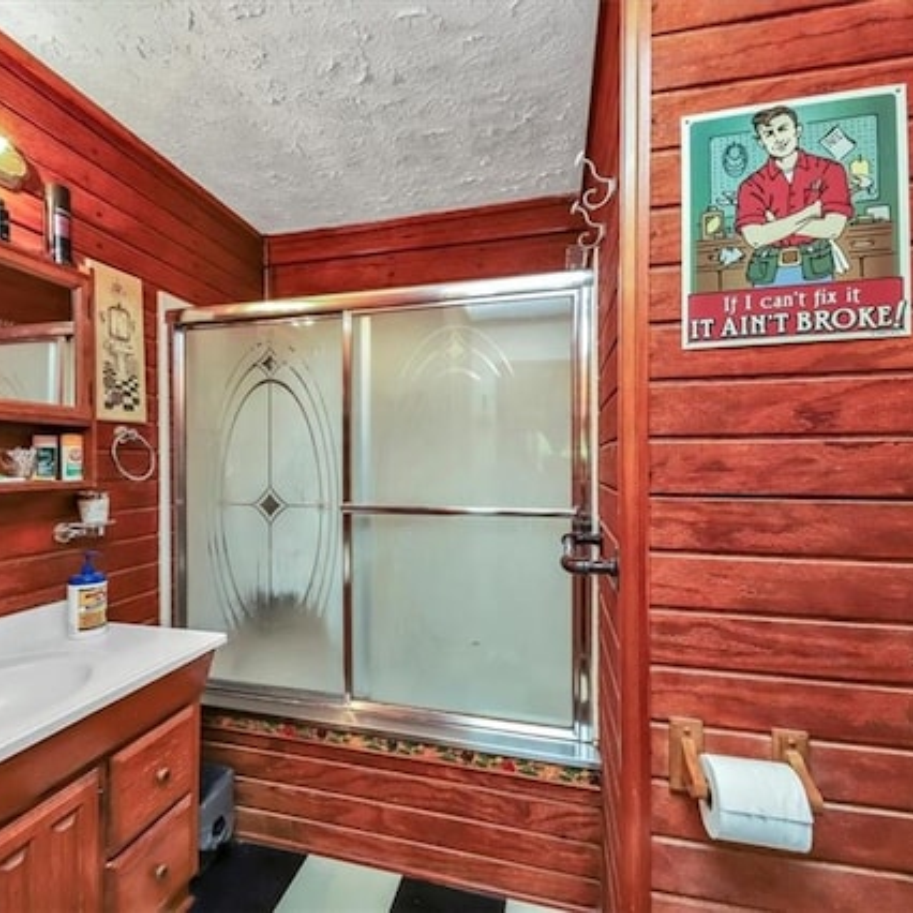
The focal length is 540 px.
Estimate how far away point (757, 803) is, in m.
0.749
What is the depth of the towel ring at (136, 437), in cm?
184.5
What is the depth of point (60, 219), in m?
1.532
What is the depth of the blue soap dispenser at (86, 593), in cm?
158.9
